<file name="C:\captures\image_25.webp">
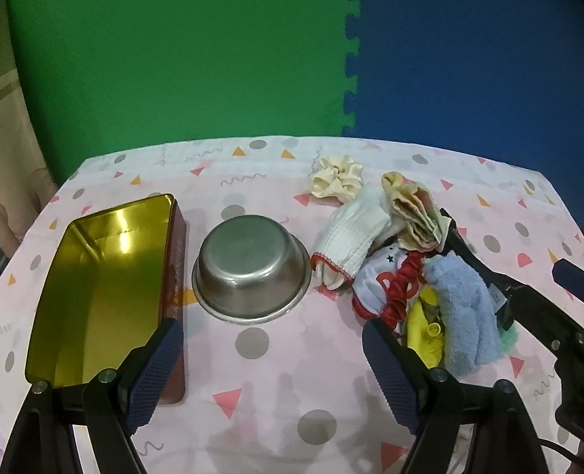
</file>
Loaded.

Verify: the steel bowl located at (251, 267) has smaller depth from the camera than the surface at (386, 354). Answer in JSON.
{"answer": false}

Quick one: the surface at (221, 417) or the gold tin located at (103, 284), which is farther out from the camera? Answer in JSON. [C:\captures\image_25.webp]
{"answer": "gold tin located at (103, 284)"}

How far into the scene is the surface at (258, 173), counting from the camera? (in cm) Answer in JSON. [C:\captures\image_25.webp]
{"answer_cm": 39.5}

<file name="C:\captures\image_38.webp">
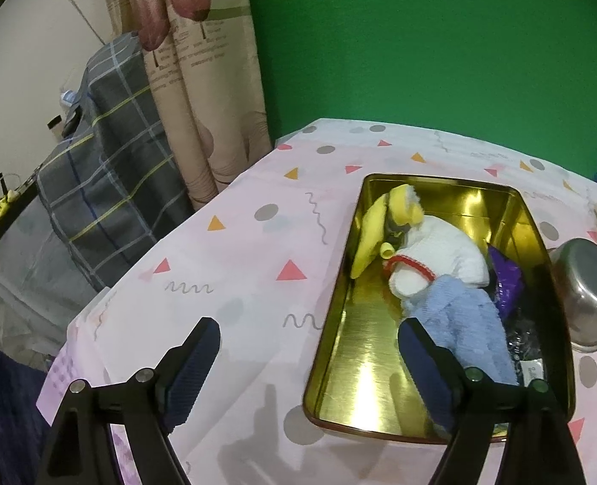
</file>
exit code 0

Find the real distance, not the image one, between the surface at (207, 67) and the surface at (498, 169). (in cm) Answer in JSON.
{"answer_cm": 48.7}

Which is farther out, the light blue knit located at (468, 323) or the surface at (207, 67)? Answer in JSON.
{"answer": "surface at (207, 67)"}

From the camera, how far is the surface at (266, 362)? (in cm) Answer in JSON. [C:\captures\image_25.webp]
{"answer_cm": 21.1}

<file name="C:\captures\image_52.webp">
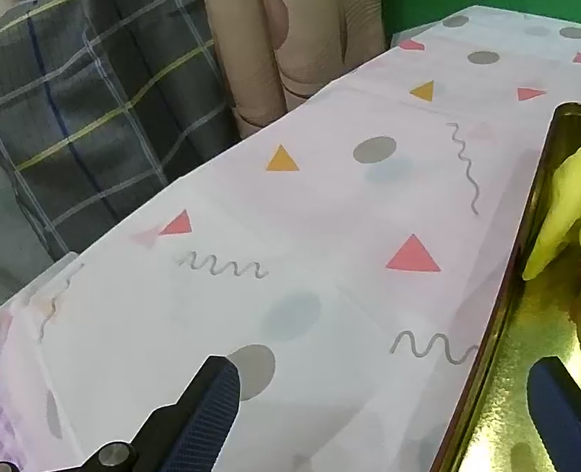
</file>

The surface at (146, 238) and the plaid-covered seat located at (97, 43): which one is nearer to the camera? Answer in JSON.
{"answer": "surface at (146, 238)"}

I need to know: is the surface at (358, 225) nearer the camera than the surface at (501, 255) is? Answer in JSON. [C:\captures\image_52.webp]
{"answer": false}

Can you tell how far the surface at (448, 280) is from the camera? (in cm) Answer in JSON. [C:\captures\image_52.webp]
{"answer_cm": 21.0}

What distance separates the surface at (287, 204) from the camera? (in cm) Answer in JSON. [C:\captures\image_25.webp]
{"answer_cm": 34.8}

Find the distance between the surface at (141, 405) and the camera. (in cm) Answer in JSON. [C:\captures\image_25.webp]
{"answer_cm": 6.2}

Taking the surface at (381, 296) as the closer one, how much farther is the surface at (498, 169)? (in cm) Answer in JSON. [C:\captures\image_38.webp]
{"answer_cm": 9.0}

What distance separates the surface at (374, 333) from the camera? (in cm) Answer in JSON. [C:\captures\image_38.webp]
{"answer_cm": 18.8}

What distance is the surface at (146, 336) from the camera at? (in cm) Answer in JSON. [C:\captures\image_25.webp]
{"answer_cm": 22.4}

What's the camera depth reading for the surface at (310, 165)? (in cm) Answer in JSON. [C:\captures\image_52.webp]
{"answer_cm": 31.6}

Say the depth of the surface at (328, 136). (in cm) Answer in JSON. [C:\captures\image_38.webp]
{"answer_cm": 46.4}

